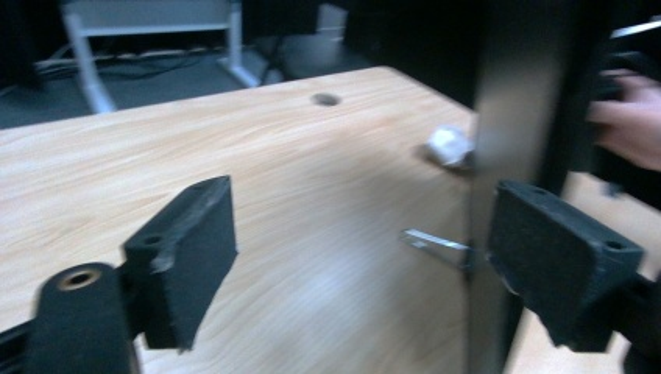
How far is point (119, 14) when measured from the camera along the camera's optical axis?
1557 mm

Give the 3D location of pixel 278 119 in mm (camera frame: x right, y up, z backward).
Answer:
(-81, 105, -523)

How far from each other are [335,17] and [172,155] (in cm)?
267.2

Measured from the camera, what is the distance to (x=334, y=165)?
0.453 metres

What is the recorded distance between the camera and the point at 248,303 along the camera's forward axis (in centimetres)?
28.3

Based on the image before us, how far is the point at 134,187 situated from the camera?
14.28 inches

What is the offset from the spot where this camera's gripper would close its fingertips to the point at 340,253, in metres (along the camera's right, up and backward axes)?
(0.000, -0.059, -0.227)

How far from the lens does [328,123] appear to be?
536 mm

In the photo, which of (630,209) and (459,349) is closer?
(459,349)

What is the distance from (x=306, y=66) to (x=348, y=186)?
79.7 centimetres

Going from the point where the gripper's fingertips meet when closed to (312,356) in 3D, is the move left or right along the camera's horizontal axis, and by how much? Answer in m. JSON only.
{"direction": "left", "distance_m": 0.023}

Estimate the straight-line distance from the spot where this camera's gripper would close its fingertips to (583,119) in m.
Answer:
0.085

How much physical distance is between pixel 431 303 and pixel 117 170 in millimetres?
363

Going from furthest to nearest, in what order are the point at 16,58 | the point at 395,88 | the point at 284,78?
the point at 16,58, the point at 284,78, the point at 395,88

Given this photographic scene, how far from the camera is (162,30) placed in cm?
171.3

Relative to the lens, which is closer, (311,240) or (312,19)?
(311,240)

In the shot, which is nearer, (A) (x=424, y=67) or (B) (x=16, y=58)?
(A) (x=424, y=67)

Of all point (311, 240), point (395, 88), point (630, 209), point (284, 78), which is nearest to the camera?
point (311, 240)

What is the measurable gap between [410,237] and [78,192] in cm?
35.2

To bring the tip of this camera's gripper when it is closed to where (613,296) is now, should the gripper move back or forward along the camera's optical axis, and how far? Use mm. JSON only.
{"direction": "back", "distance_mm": 49}

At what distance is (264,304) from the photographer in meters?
0.284

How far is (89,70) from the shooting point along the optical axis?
1567mm

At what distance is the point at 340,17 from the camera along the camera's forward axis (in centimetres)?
275.5

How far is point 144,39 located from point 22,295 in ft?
7.041

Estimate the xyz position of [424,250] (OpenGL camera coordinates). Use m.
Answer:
(0.101, -0.067, -0.364)

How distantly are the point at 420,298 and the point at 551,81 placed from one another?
9.43 inches

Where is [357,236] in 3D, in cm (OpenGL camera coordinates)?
(2.9, -5.2, -36.3)
